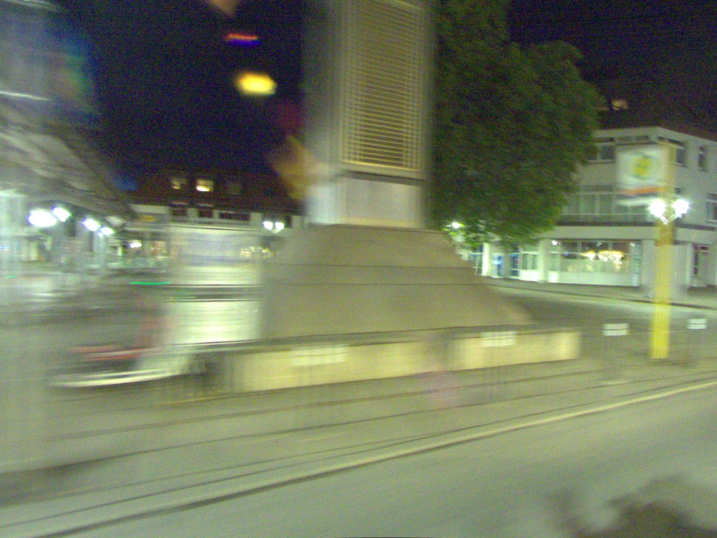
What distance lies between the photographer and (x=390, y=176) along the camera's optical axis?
25.3ft

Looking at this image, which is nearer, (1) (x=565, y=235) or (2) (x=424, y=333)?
(2) (x=424, y=333)

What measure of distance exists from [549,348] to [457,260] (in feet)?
6.55

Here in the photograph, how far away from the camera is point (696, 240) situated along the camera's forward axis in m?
35.0

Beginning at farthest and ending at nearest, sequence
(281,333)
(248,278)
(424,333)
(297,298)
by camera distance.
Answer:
1. (424,333)
2. (297,298)
3. (281,333)
4. (248,278)

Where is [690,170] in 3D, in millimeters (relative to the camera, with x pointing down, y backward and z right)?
(-7192, -31952, 25284)

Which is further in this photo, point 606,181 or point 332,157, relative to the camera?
point 606,181

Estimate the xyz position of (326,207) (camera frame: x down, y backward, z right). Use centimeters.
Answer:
(-105, -785, -56)

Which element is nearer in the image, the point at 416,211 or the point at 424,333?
the point at 424,333

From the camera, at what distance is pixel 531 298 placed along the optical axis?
15.6 meters

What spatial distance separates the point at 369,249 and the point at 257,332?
2.51 metres

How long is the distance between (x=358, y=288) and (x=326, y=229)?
104 centimetres

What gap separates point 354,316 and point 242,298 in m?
1.78

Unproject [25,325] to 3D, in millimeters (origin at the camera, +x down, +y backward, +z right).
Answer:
(950, -8176, -5822)

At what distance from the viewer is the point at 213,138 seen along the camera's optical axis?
4.66 m

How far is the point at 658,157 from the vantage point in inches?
282

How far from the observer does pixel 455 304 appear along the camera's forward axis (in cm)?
682

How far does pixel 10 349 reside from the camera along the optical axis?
638 centimetres

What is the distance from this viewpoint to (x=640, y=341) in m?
8.13

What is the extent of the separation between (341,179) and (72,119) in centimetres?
444

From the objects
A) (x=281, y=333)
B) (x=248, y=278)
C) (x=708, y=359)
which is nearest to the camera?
(x=248, y=278)

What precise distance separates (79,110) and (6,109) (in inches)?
15.8

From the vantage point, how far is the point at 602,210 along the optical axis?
3166cm
